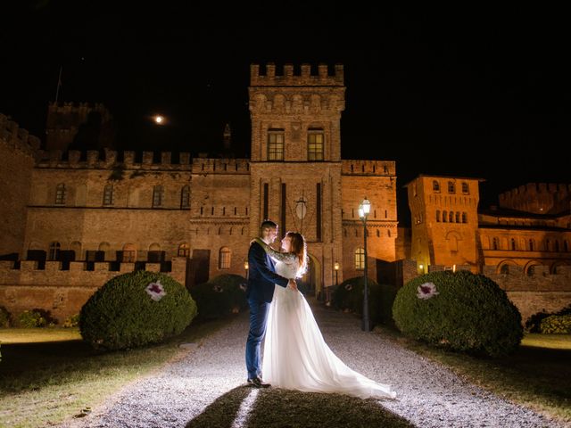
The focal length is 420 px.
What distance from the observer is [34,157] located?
110 feet

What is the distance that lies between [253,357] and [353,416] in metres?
1.78

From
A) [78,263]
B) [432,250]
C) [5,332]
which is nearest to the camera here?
[5,332]

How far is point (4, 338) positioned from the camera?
16.2 m

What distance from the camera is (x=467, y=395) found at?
6.03 meters

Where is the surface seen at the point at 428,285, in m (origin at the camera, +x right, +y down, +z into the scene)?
(3.73, 1.87, 10.91)

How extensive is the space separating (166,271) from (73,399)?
18470mm

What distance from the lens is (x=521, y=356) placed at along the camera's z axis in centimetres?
1125

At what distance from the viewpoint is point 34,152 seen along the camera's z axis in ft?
109

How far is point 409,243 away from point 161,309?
38.4 m

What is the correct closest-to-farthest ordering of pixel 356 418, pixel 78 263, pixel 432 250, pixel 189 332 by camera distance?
pixel 356 418
pixel 189 332
pixel 78 263
pixel 432 250

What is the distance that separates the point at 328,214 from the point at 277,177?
14.3 feet

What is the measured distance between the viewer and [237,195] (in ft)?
109

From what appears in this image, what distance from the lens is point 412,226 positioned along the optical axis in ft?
148

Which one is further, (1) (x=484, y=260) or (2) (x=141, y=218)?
(1) (x=484, y=260)

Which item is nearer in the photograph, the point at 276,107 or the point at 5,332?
the point at 5,332

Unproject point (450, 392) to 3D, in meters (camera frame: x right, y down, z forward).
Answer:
(2.43, 2.64, 6.18)

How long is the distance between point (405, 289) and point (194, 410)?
25.9ft

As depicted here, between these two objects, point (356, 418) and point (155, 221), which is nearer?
point (356, 418)

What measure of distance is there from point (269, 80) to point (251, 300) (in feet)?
85.2

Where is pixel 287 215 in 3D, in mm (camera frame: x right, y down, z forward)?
(155, 93, 29078)

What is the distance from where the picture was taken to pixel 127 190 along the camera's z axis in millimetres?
34469

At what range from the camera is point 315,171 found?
96.2ft
